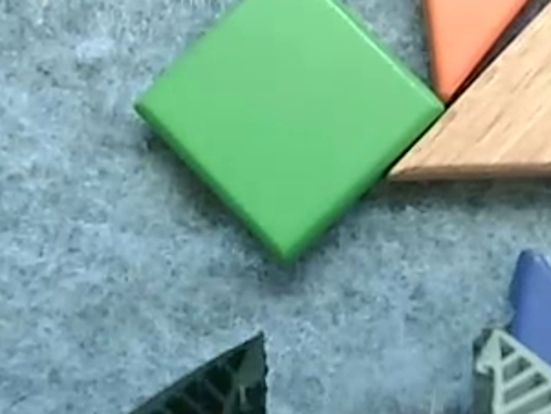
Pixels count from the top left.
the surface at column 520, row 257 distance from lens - 5.1 in.
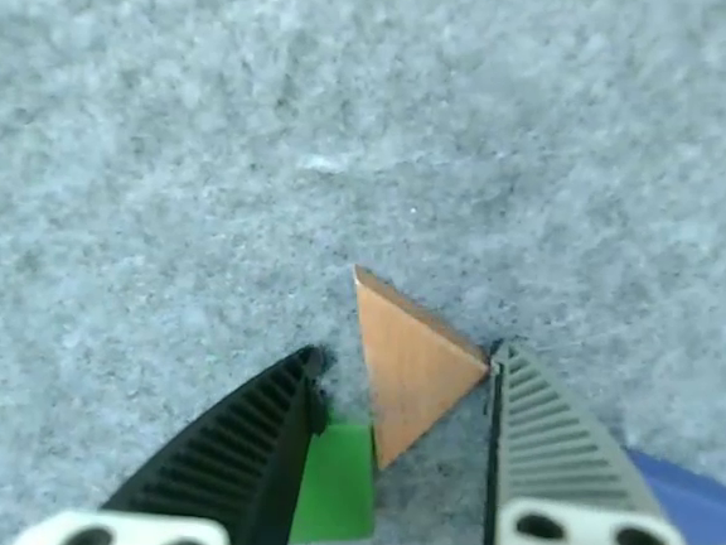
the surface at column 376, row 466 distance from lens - 5.3 in.
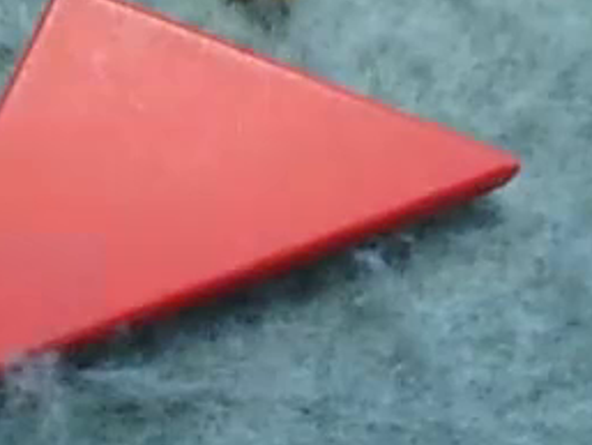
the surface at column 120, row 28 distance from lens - 5.7 in.
